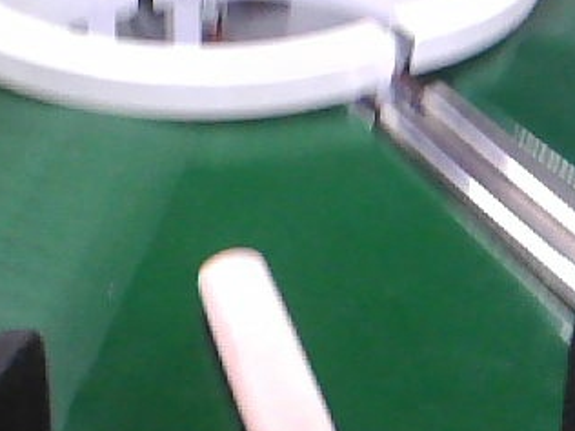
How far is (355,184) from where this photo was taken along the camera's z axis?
0.641 meters

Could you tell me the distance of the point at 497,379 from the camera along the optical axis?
1.697 ft

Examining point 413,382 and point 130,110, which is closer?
point 413,382

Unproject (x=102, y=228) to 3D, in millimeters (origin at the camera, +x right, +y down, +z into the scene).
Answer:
(-120, 8, 594)

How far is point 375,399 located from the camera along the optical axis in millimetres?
503

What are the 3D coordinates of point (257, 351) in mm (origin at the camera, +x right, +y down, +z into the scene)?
(-15, 68, 455)

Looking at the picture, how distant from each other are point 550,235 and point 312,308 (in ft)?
0.591

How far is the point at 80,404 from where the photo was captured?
0.492m

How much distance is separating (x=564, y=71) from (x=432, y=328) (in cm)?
33.4

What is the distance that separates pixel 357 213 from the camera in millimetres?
618

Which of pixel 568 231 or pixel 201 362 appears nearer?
pixel 201 362

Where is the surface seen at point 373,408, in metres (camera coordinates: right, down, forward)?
(0.047, 0.105, 0.498)

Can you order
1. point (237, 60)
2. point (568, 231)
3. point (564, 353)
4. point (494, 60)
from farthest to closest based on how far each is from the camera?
point (494, 60)
point (237, 60)
point (568, 231)
point (564, 353)

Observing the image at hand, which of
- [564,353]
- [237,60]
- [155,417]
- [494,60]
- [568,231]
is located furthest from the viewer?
[494,60]

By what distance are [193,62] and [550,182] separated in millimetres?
277

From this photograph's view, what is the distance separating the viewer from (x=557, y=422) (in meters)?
0.497

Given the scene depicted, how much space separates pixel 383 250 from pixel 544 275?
4.13 inches

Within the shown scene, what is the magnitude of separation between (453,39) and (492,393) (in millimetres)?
343

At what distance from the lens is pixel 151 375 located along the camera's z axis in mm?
508

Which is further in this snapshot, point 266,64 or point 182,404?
point 266,64

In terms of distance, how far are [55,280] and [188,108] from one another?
0.181m

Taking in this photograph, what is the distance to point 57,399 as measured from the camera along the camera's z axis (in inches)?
19.45

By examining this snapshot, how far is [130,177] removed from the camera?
63.1 centimetres
